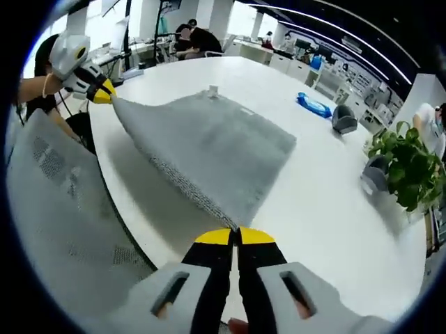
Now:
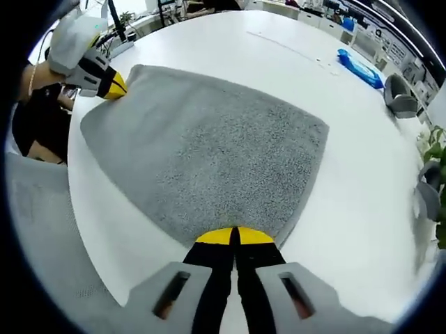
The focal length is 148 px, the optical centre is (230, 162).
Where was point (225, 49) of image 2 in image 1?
[222, 95]
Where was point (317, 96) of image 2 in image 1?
[279, 126]
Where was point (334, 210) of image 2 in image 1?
[293, 177]
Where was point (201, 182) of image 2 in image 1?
[227, 159]
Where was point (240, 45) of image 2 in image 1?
[231, 93]
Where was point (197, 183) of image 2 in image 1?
[225, 159]
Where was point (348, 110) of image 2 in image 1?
[298, 133]
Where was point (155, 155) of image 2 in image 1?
[198, 147]
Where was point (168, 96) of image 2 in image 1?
[198, 120]
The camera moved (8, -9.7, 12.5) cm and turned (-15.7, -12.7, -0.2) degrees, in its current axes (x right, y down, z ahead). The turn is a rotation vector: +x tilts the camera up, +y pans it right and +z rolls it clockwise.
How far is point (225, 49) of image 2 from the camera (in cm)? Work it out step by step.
In image 1: (222, 95)
Lens distortion: too large to triangulate
Estimated depth ≈ 25.4 cm
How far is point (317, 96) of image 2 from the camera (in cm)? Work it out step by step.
In image 1: (279, 126)
Lens distortion: too large to triangulate
Estimated depth ≈ 19.3 cm
